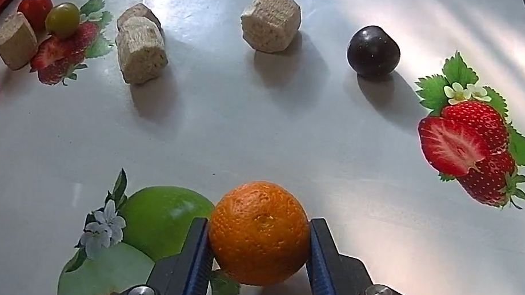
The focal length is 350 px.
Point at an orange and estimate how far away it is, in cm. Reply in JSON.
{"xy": [258, 225], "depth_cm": 10.5}
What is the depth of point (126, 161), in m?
0.17
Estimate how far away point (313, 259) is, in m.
0.10
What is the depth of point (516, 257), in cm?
12.1
